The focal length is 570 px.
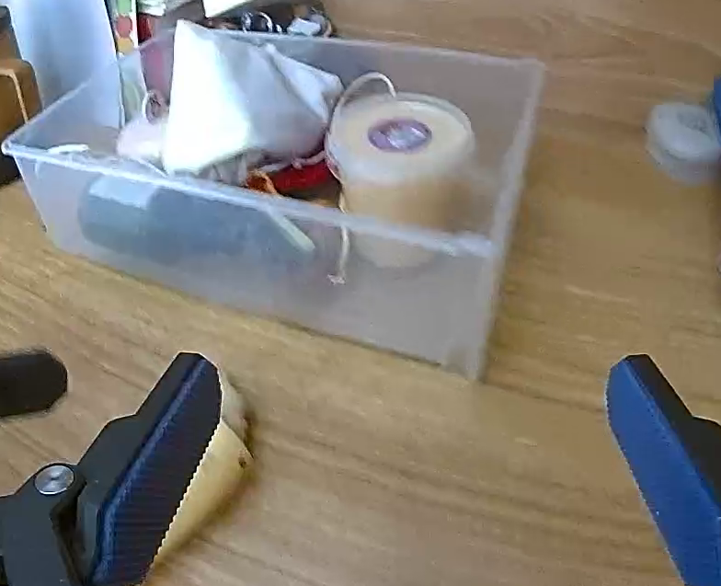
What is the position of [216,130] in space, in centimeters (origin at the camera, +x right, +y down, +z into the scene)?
(-7.4, -8.0, 27.3)

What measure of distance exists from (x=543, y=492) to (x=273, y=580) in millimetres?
104

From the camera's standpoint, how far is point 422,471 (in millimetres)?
210

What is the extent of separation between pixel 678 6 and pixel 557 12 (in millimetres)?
87

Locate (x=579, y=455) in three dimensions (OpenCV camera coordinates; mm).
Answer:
(85, 67, 208)

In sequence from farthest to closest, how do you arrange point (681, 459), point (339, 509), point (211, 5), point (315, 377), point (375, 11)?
1. point (375, 11)
2. point (211, 5)
3. point (315, 377)
4. point (339, 509)
5. point (681, 459)

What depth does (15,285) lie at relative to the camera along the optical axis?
0.940ft

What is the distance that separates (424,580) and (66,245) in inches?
10.08

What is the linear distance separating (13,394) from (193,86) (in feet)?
0.629

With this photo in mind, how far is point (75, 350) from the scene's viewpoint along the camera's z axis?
0.255 metres

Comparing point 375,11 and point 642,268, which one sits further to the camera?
point 375,11

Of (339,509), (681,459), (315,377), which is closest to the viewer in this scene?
(681,459)

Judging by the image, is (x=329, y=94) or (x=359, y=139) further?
(x=329, y=94)

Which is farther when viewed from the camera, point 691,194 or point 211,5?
point 211,5

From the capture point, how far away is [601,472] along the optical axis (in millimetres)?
202

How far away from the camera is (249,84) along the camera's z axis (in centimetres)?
27.4

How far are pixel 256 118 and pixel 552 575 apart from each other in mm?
244

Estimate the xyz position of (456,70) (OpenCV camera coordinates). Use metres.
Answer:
(0.053, -0.124, 0.298)

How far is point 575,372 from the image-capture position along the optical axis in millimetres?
237

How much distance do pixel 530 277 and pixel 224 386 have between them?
158 mm

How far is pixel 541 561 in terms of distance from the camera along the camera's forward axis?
0.180 meters

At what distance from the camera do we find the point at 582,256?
0.944 ft

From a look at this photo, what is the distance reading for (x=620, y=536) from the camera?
0.599ft
